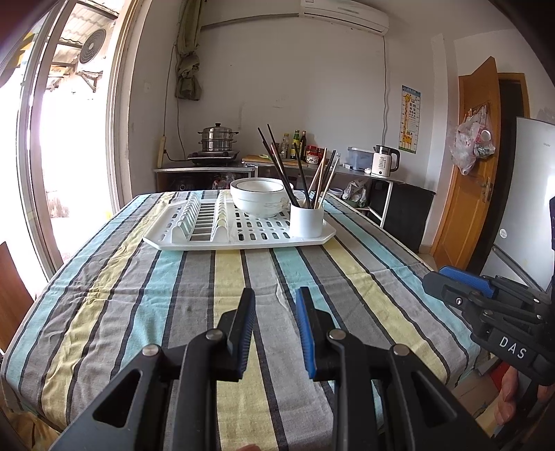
Prompt: Report the depth value at pixel 185,188. In cm, please. Just the number.
Response: 149.3

Prompt: Does the camera see pixel 204,110 from a shorter distance than pixel 141,300? Return a boolean.
Response: false

Prompt: Along the camera's optical axis, how much farther is pixel 289,106 than pixel 173,230, in cm? Just the number.
Response: 120.7

